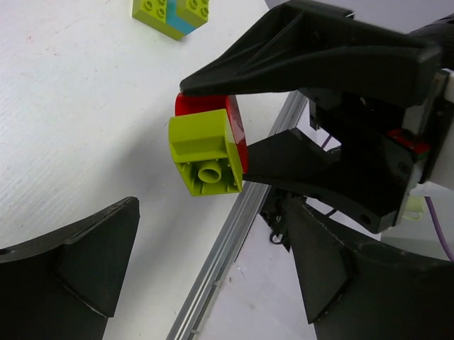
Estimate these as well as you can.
If you stood beside the camera facing the same way as the lens, which side is the lime-green brick @ (150, 12) on, right or left? Answer: Left.
Assuming the lime-green lego @ (203, 150) and the lime-green brick @ (150, 12) were identical in real size, which would cover more pixels, the lime-green brick @ (150, 12) or the lime-green lego @ (203, 150)? Answer: The lime-green lego.
Would an on-camera flash light the lime-green lego @ (203, 150) less strongly than the lime-green brick @ (150, 12)? Answer: No.
Mirror this picture across its vertical midline: is the lime-green brick @ (150, 12) now right or left of centre? Answer: Right.
